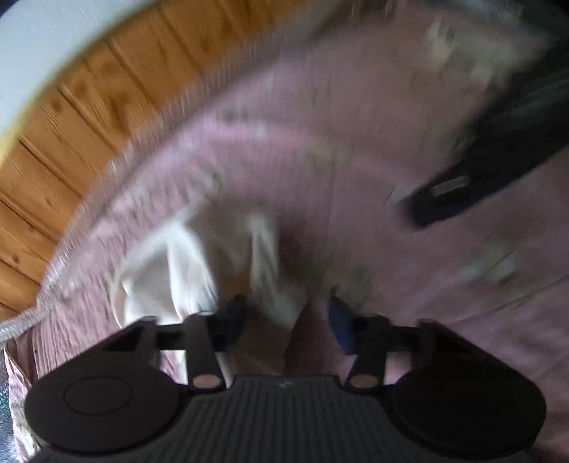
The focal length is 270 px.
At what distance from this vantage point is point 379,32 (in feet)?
1.16

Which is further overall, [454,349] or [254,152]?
[254,152]

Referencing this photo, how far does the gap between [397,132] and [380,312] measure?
0.17 m

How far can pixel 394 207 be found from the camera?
182 mm

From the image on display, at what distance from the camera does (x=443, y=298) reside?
0.459ft

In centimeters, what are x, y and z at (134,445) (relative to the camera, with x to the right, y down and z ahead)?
(-3.0, 4.0, 3.4)

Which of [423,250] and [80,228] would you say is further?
[80,228]

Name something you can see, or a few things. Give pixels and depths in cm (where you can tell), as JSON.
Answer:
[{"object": "pink flowered bedspread", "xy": [320, 142], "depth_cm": 24.4}, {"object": "crumpled cream-white garment", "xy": [198, 264]}, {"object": "wooden plank floor", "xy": [88, 125], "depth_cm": 27.6}]

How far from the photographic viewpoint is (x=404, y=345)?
83 mm

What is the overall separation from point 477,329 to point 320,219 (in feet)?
0.45

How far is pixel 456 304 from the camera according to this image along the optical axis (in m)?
0.14

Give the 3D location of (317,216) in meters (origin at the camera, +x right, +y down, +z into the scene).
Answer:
(0.023, -0.021, 0.203)

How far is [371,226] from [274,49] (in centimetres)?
39.6

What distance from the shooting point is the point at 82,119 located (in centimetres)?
26.4

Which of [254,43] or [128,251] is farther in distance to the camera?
[254,43]

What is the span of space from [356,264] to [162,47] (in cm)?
40.4

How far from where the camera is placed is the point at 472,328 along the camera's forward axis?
124 mm

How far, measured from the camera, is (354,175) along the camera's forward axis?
0.687 feet
